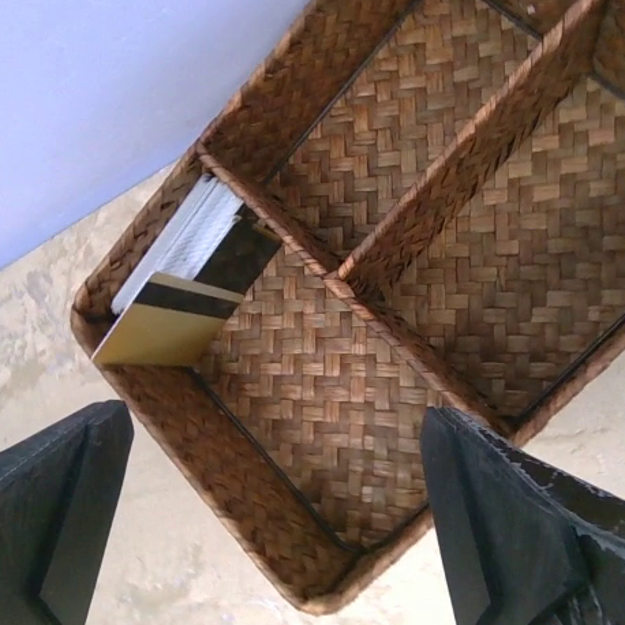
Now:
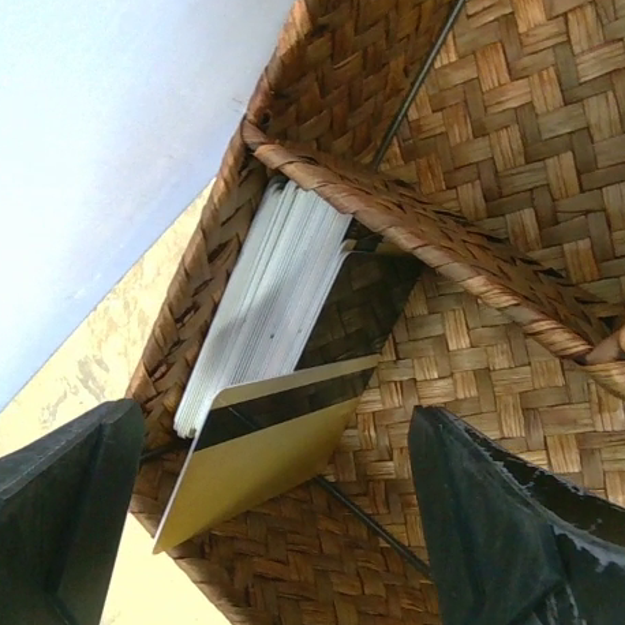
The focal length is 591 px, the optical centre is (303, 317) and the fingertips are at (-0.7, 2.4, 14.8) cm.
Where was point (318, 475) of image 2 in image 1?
[190, 366]
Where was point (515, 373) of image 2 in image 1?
[316, 316]
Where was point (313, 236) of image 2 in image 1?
[219, 209]
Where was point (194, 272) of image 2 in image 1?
[151, 212]
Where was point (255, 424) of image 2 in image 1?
[165, 304]
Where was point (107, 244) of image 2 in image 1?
[75, 194]
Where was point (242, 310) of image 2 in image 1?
[170, 242]
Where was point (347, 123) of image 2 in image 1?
[252, 155]
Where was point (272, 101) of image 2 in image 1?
[214, 135]
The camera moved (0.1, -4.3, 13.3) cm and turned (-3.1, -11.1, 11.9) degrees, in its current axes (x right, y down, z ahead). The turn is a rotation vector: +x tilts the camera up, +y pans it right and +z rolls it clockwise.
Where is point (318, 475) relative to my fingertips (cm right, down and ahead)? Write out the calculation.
In image 1: (190, 366)
Lens distortion: small
Corrected for the turn = (190, 366) rotated by (3.1, 11.1, -11.9) degrees = (314, 344)
Disparity in y = 344 - 475 = -131 px
Pixels from centre = 344 - 317 = 27 px
Depth = (focal length * move down - pixels from centre * move ahead) / disparity = (591 * (-4.3) - 27 * 13.3) / (-131) = (-2541.3 - 359.1) / (-131) = -2900.4 / (-131) = 22.1 cm
Right of the camera = (x - centre x) * depth / focal length = (318 - 303) * 22.1 / 591 = 0.6 cm
Down from the camera = (y - centre y) * depth / focal length = (475 - 317) * 22.1 / 591 = 5.9 cm
From the fingertips = (right, down, depth) - fingertips = (0.6, 5.9, 22.1) - (-0.7, 2.4, 14.8) = (1.3, 3.5, 7.3) cm
Is that point where the fingertips would close? no
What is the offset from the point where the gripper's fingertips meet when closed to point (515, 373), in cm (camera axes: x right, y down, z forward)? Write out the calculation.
In image 1: (316, 316)
Lens distortion: small
Corrected for the turn = (316, 316) rotated by (3.1, 11.1, -11.9) degrees = (428, 269)
Disparity in y = 269 - 373 = -104 px
Pixels from centre = 269 - 317 = -48 px
Depth = (focal length * move down - pixels from centre * move ahead) / disparity = (591 * (-4.3) - (-48) * 13.3) / (-104) = (-2541.3 - (-638.4)) / (-104) = -1902.9 / (-104) = 18.3 cm
Right of the camera = (x - centre x) * depth / focal length = (515 - 303) * 18.3 / 591 = 6.6 cm
Down from the camera = (y - centre y) * depth / focal length = (373 - 317) * 18.3 / 591 = 1.7 cm
From the fingertips = (right, down, depth) - fingertips = (6.6, 1.7, 18.3) - (-0.7, 2.4, 14.8) = (7.3, -0.7, 3.5) cm
Is that point where the fingertips would close? no
